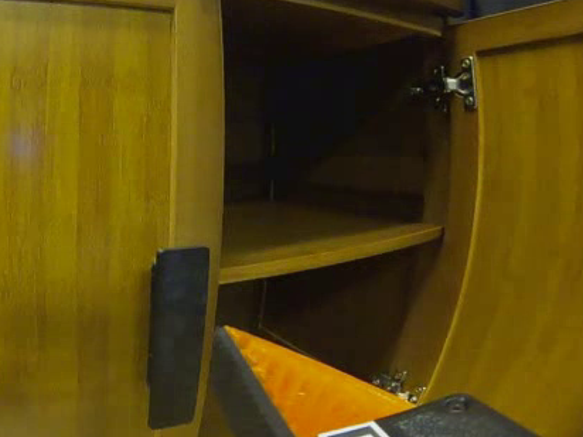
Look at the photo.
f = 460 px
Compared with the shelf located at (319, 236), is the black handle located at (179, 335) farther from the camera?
Nope
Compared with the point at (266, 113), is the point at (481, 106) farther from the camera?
Nope
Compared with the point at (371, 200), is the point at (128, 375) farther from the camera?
Nope
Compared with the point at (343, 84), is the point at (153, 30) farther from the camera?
Nope
